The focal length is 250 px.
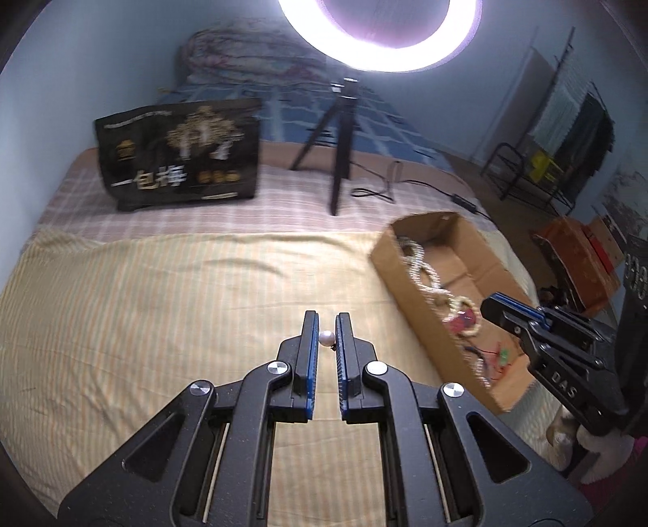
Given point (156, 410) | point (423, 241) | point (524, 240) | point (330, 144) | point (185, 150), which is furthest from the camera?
point (524, 240)

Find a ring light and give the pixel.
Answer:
(381, 37)

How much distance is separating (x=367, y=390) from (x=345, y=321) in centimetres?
4.3

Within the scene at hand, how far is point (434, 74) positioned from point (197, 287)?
185.9 centimetres

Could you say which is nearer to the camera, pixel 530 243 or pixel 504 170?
pixel 530 243

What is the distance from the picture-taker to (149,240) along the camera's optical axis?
0.256 m

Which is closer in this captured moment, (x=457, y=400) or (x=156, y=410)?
(x=457, y=400)

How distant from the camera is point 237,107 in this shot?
0.249m

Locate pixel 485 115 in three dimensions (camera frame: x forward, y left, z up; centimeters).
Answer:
(149.6, -132.1, 115.1)

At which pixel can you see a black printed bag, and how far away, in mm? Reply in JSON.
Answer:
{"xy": [178, 157], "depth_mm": 266}

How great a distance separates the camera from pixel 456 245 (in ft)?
1.204

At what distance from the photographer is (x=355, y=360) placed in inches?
3.27

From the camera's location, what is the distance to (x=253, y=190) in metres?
0.344

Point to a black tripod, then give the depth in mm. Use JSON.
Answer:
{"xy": [337, 162], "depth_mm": 349}

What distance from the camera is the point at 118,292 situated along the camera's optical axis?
8.12 inches

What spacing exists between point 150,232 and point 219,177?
120 millimetres

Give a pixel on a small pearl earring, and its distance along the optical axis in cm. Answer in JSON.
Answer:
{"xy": [326, 338], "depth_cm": 12.9}

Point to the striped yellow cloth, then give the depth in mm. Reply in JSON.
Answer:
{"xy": [162, 308], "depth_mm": 217}

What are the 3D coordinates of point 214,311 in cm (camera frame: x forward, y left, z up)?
(23.4, 11.2, -5.6)

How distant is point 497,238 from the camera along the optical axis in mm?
450

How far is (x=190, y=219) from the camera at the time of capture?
0.983 feet

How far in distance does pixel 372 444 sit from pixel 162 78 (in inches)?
44.65

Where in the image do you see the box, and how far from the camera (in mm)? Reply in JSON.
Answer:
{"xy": [441, 324], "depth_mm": 218}
